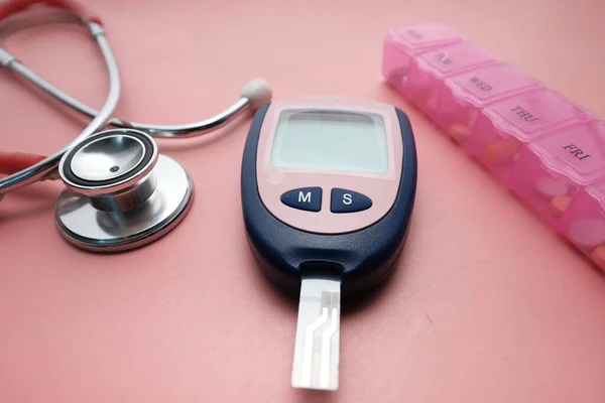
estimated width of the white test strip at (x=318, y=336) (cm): 1
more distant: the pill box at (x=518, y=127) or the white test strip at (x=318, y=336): pill box
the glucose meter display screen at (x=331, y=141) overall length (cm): 3
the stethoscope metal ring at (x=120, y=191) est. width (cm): 4
